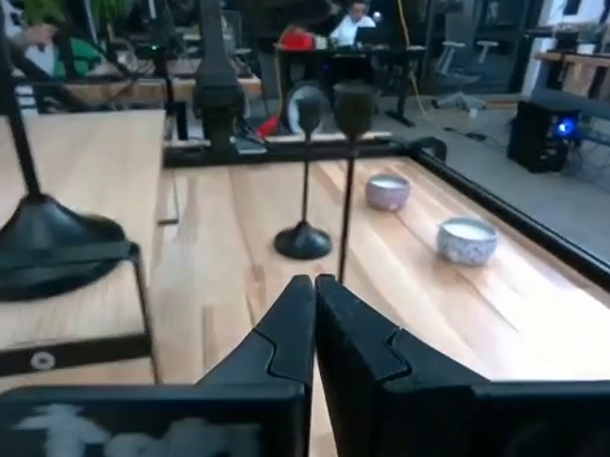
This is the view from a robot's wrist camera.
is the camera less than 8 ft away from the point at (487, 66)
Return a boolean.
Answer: False
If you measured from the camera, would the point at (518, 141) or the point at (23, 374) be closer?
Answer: The point at (23, 374)
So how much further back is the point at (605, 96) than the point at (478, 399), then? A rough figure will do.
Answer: Approximately 11 ft
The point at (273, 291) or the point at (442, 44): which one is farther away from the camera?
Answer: The point at (442, 44)
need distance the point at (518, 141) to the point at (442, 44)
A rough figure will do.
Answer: Approximately 7 ft
